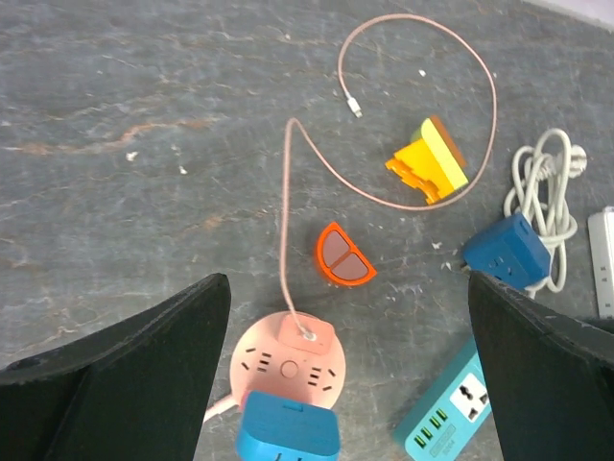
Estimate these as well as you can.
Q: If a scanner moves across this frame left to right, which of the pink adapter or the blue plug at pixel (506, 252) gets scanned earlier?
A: the pink adapter
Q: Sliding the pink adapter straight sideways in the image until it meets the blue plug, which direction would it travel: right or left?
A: right
